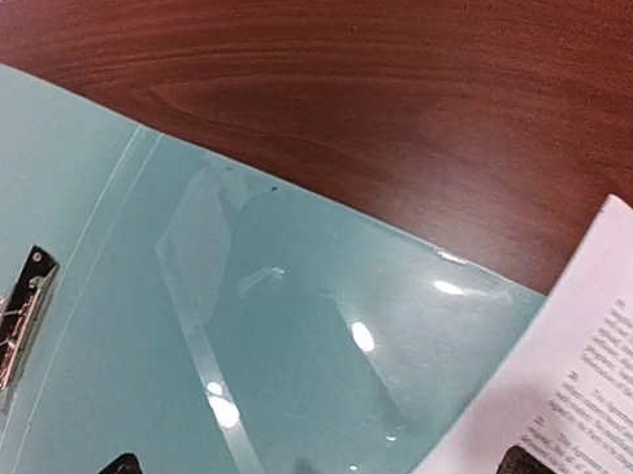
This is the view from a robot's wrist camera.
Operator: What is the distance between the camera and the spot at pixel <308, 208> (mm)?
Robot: It's about 205 mm away.
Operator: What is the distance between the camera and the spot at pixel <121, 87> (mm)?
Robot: It's about 285 mm away.
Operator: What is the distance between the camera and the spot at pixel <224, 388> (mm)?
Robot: It's about 194 mm away.
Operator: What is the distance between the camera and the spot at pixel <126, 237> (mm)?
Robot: It's about 240 mm away.
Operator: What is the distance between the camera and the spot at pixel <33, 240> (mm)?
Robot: It's about 273 mm away.
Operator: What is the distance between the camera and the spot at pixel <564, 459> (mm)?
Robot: It's about 138 mm away.
